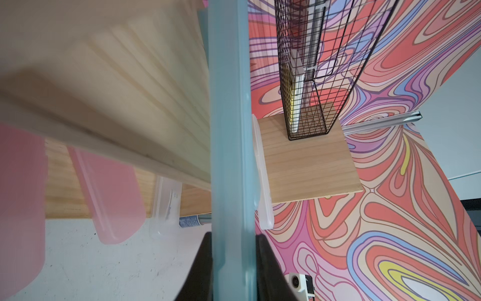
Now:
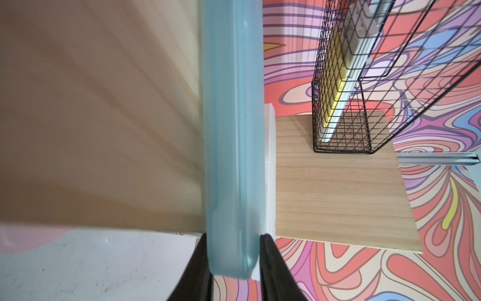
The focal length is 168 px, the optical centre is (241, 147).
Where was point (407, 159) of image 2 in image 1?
[370, 126]
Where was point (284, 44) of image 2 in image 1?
[255, 63]
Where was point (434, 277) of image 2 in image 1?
[398, 212]
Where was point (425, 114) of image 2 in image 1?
[372, 90]
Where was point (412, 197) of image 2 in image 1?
[377, 155]
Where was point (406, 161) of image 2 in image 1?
[369, 128]
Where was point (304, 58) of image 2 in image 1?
[271, 69]
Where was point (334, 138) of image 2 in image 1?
[300, 128]
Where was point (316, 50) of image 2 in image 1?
[278, 63]
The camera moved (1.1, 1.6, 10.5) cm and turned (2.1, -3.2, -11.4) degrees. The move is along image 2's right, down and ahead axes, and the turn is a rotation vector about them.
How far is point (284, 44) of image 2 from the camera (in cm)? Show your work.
In image 1: (255, 63)
Lens distortion: small, but non-square pixels can throw off triangulation
Depth ≈ 32.9 cm
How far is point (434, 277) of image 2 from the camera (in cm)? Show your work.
In image 1: (398, 212)
Lens distortion: small, but non-square pixels can throw off triangulation
Depth ≈ 48.1 cm
